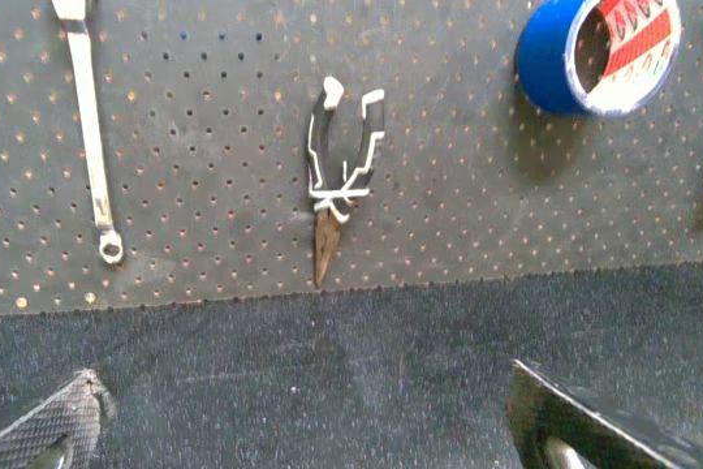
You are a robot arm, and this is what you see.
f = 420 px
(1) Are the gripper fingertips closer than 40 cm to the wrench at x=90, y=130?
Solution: yes
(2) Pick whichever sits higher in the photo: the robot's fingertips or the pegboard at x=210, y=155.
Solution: the pegboard at x=210, y=155
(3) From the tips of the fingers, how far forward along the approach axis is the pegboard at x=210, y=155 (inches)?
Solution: about 9 in
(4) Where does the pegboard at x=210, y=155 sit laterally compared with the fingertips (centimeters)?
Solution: 8 cm to the left
